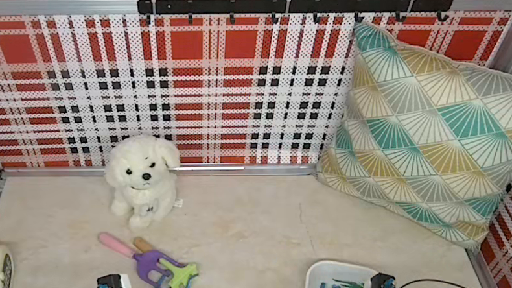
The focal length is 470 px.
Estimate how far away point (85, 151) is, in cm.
126.2
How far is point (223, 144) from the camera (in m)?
1.253
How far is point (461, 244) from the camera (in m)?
1.069
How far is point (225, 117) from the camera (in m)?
1.182
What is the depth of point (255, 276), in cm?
104.7
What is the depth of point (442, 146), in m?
0.921
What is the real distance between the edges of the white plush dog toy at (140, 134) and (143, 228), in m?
0.224
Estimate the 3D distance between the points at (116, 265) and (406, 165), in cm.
65.7
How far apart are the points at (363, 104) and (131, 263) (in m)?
0.604
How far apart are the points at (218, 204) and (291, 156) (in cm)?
27.4
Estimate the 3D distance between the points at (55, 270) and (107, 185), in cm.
22.3
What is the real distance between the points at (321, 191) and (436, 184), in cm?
29.3
